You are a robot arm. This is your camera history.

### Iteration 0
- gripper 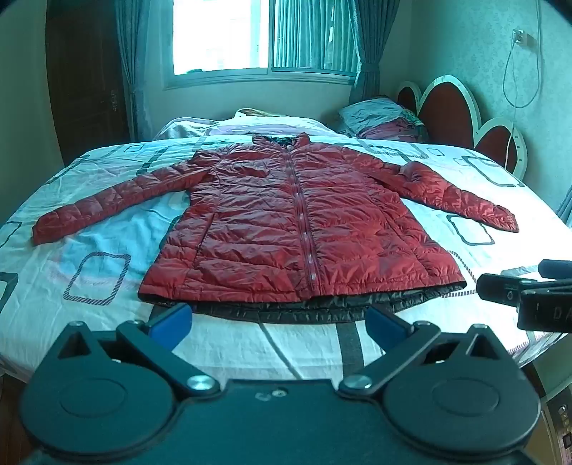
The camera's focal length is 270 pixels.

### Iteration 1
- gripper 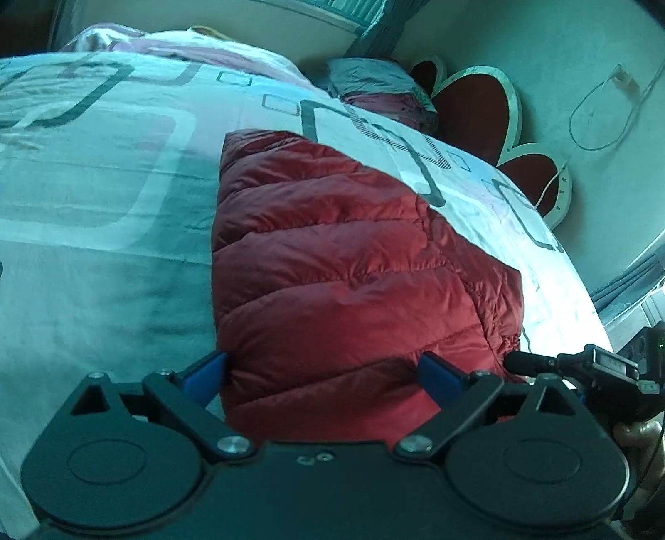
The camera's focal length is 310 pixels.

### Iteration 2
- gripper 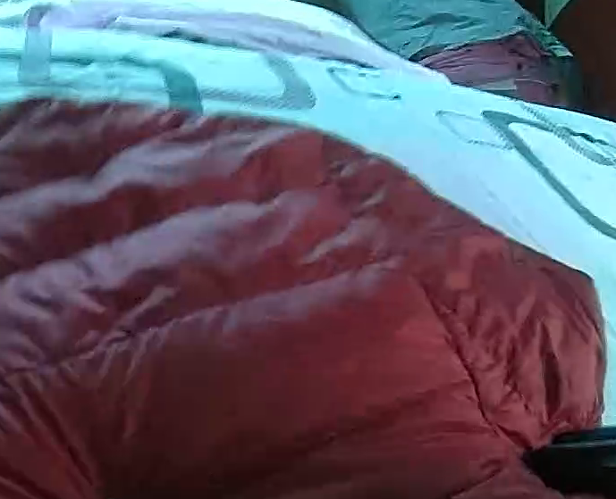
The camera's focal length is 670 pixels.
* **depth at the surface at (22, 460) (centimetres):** 15
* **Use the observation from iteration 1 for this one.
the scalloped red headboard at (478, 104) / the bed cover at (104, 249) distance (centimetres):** 163
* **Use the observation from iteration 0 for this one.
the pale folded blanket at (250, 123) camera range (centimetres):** 99
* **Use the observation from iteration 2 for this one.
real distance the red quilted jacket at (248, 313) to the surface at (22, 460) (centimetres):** 7
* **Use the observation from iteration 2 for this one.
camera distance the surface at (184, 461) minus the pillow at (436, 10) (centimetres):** -151
